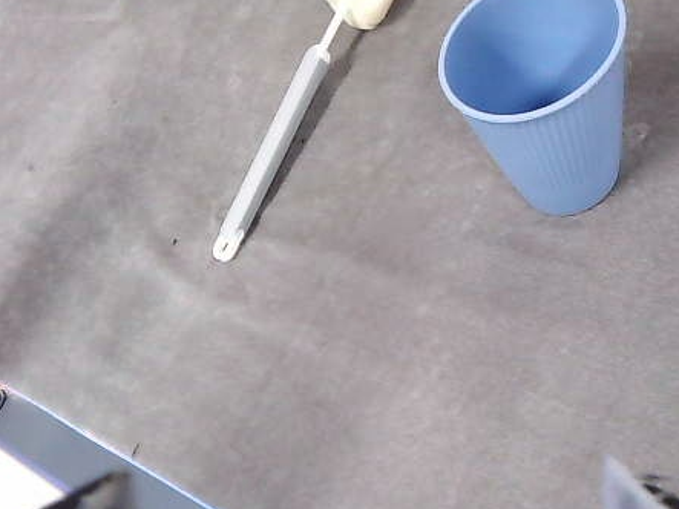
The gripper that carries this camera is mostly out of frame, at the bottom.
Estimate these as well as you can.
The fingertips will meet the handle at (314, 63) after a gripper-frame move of 4.3 cm to the left, 8.6 cm up and 41.3 cm forward.
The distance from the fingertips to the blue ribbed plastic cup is 30.2 cm.
